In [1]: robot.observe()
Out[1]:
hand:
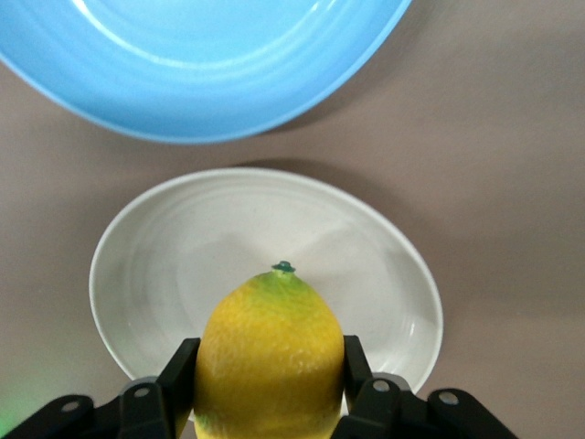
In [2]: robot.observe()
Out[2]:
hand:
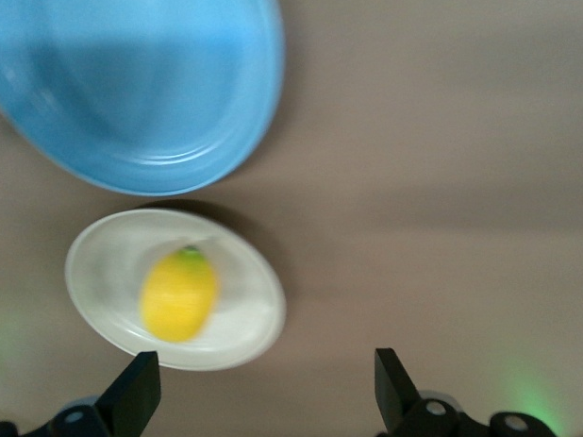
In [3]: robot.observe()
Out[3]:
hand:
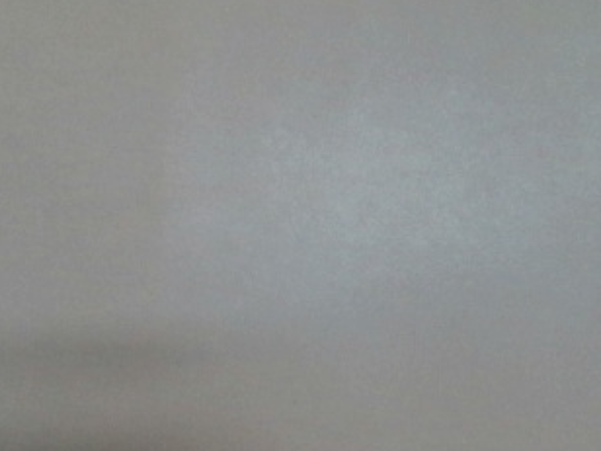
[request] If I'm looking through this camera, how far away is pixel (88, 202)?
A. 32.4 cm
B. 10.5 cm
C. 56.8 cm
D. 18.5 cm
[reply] C. 56.8 cm
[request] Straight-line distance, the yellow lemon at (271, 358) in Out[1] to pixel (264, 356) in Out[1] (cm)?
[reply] 0.3 cm
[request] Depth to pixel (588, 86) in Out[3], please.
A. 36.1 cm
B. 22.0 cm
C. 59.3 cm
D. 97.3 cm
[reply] C. 59.3 cm
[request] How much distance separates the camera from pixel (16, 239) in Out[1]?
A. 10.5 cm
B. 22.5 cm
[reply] B. 22.5 cm
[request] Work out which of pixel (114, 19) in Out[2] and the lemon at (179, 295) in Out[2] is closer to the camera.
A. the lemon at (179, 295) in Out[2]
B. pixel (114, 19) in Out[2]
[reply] B. pixel (114, 19) in Out[2]
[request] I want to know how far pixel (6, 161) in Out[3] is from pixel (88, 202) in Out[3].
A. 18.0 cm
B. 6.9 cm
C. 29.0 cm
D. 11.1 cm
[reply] B. 6.9 cm
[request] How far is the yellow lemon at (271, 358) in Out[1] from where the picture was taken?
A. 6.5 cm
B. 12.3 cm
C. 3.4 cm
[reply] B. 12.3 cm
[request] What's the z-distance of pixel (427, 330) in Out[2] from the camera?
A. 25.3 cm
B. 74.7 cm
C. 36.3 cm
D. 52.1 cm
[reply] C. 36.3 cm
